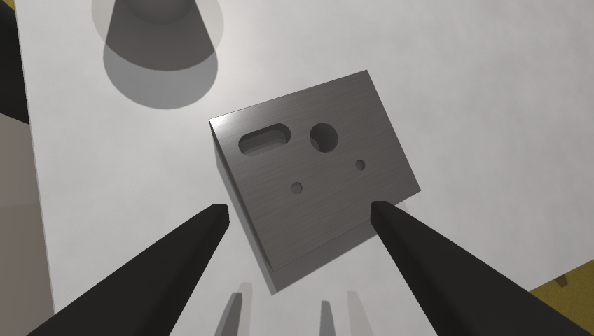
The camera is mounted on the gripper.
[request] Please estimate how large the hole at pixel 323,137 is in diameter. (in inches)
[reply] 1.0 inches
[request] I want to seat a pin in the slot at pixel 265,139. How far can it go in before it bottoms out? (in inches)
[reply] 0.7 inches
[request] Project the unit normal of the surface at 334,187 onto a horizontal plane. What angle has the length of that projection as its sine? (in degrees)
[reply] 0°
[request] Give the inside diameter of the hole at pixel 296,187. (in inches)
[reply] 0.4 inches
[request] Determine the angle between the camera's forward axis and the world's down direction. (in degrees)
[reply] 18°
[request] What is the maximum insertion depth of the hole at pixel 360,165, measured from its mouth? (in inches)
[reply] 0.2 inches
